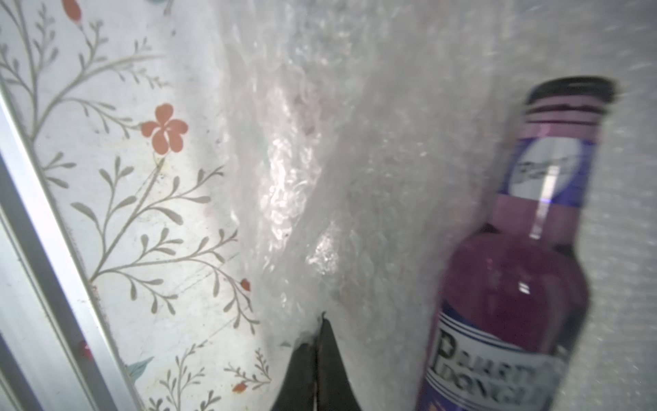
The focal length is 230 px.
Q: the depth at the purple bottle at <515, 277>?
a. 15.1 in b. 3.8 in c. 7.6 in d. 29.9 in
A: b.
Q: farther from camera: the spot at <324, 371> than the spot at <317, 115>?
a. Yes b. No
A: b.
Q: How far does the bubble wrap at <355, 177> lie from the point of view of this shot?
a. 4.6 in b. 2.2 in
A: a.
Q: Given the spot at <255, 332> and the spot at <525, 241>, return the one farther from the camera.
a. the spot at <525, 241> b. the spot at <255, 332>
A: b.
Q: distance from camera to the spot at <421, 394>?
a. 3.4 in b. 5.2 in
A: b.
